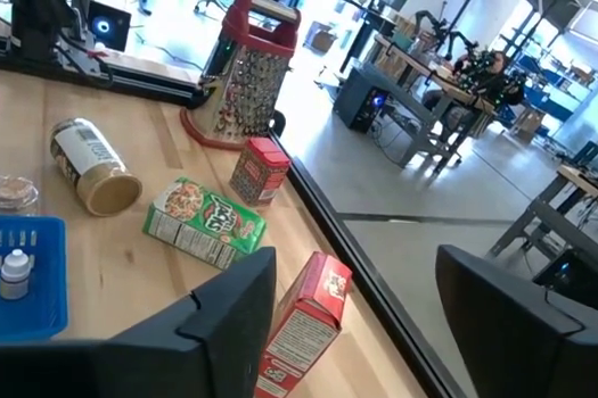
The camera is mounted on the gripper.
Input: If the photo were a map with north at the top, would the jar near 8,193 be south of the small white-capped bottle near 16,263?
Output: No
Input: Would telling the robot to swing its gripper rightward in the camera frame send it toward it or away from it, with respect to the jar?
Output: Away from it
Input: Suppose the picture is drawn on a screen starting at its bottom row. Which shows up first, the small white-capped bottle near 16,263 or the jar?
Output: The small white-capped bottle
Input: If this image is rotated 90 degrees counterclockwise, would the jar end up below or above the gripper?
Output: Below
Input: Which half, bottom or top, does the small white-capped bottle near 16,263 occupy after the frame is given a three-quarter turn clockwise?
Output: Bottom
